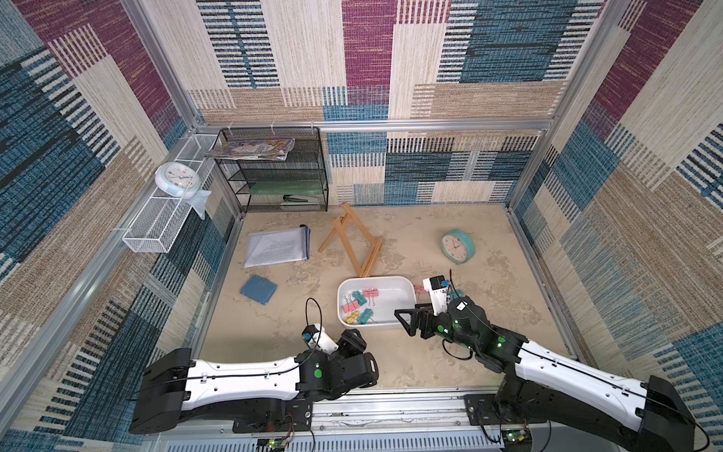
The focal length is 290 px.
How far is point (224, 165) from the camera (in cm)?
107.7
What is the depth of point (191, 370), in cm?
44.6
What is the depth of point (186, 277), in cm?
90.7
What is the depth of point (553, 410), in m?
0.578
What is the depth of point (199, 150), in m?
0.936
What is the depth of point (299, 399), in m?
0.521
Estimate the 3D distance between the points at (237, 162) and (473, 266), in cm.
94.2
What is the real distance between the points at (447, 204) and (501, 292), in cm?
44.3
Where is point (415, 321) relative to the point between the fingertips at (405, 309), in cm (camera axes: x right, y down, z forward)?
1.1, 0.1, -10.1
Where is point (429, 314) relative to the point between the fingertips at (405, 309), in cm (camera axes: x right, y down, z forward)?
4.3, -1.6, -10.2
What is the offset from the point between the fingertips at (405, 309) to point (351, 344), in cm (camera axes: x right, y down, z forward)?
-14.2, 5.8, -9.3
